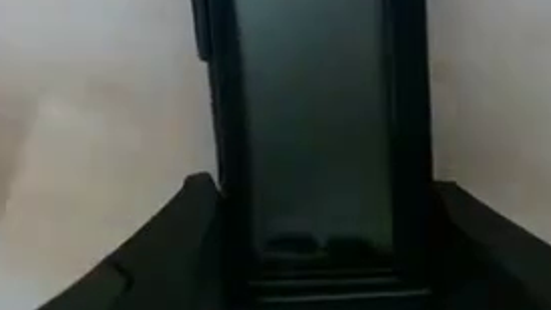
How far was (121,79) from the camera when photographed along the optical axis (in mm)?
114

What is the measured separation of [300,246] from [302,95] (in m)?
0.023

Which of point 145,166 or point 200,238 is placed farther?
point 145,166

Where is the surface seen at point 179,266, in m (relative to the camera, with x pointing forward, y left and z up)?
(0.075, 0.011, -0.012)

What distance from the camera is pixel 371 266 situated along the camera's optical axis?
100 millimetres

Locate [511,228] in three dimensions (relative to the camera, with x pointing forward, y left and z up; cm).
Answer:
(8.8, -3.1, -1.0)

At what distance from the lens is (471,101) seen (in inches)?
4.17

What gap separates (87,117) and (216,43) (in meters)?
0.035

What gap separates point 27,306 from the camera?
12.9 centimetres

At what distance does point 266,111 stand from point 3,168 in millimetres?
57

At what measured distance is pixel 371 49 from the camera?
93 millimetres

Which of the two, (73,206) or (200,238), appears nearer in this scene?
(200,238)

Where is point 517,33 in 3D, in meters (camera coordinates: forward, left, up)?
(0.102, -0.038, 0.019)

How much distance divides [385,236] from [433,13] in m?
0.036

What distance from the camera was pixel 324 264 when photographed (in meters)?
0.101

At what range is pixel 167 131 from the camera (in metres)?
0.115

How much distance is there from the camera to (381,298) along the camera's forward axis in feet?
0.327

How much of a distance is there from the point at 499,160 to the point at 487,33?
2.1 cm

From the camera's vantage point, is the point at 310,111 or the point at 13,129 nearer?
the point at 310,111

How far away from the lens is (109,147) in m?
0.118
